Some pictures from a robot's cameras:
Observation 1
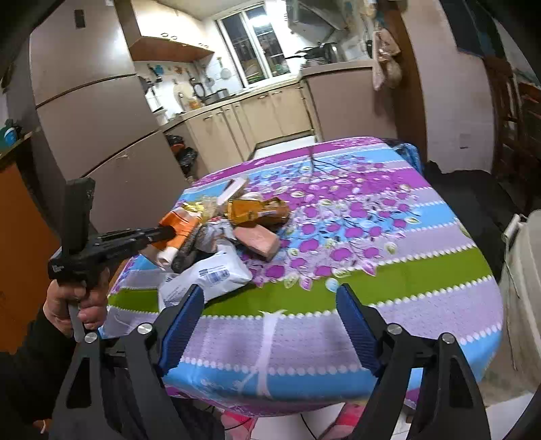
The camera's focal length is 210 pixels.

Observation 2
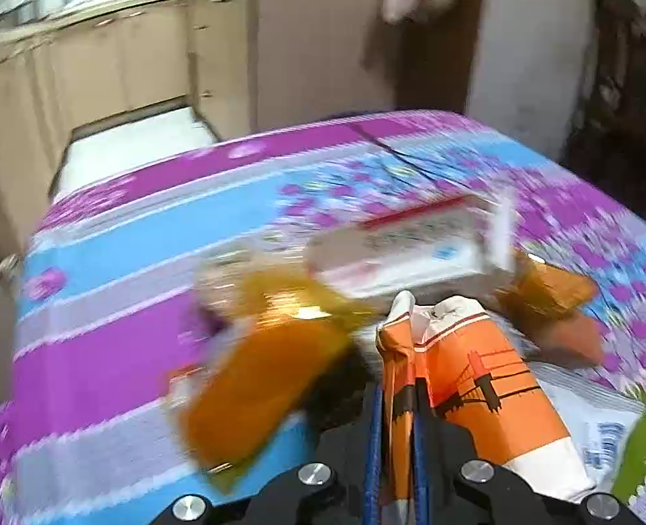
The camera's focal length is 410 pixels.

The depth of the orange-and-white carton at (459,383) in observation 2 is 0.114 m.
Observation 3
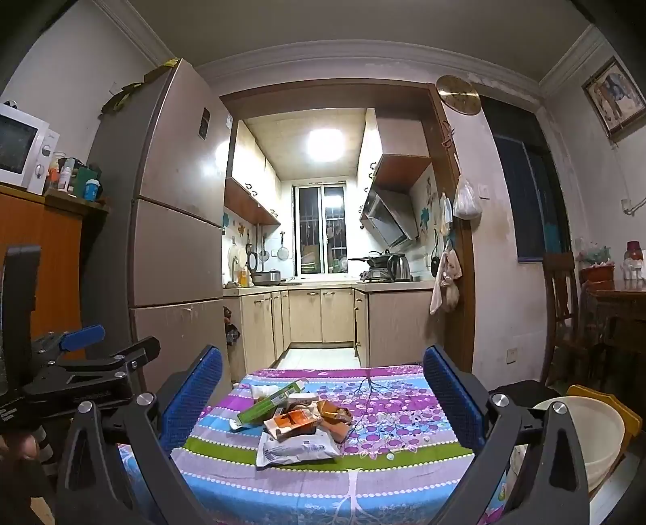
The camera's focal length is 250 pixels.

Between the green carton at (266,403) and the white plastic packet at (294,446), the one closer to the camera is the white plastic packet.
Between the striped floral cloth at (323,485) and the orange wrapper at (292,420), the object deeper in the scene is the orange wrapper.
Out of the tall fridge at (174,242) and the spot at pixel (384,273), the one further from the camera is the spot at pixel (384,273).
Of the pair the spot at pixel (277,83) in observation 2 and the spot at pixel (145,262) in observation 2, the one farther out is the spot at pixel (277,83) in observation 2.
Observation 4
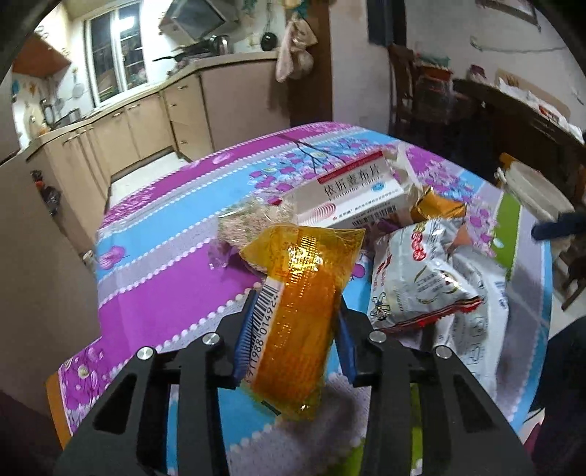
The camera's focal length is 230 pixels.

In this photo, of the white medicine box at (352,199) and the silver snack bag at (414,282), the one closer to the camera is the silver snack bag.
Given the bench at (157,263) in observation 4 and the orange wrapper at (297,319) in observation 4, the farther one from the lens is the bench.
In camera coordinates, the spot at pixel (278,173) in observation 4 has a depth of 0.315 m.
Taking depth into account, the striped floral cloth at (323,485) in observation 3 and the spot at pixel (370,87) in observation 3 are 1.890 m apart.
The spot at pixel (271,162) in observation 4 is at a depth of 0.346 m.
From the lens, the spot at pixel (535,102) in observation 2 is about 1.251 m away.
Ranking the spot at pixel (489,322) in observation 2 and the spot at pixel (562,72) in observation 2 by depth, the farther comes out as the spot at pixel (562,72) in observation 2.
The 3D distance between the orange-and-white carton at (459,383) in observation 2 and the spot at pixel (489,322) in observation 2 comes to 0.026 m.
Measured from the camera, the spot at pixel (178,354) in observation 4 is 0.064 m away.
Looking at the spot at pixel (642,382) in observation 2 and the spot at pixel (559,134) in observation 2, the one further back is the spot at pixel (559,134) in observation 2.
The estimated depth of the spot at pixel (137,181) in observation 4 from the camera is 1.684 m.
